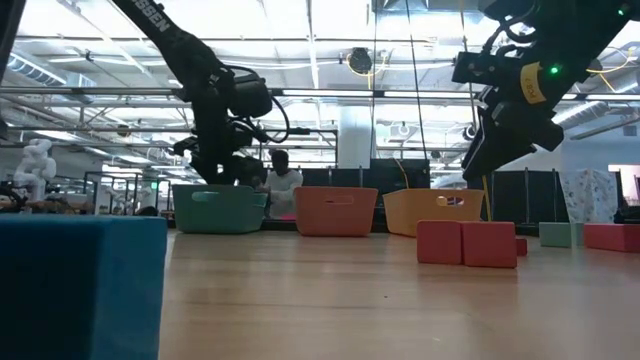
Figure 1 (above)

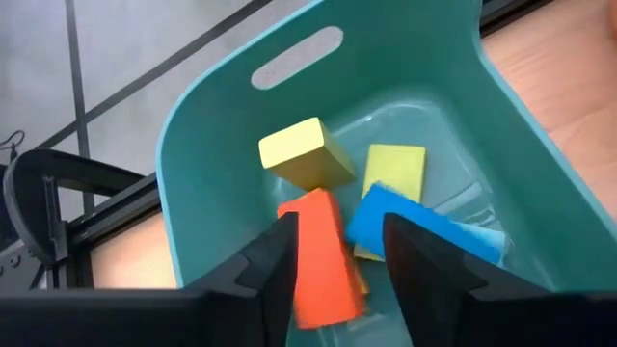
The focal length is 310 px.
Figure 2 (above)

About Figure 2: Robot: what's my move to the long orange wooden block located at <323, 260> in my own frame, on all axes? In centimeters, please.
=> Left by 0.4 centimeters, down by 3.2 centimeters, forward by 2.8 centimeters
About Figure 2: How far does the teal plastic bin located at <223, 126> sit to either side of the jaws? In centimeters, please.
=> Left by 5.4 centimeters
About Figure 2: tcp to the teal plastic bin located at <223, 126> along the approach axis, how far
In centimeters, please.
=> 5.7 centimeters
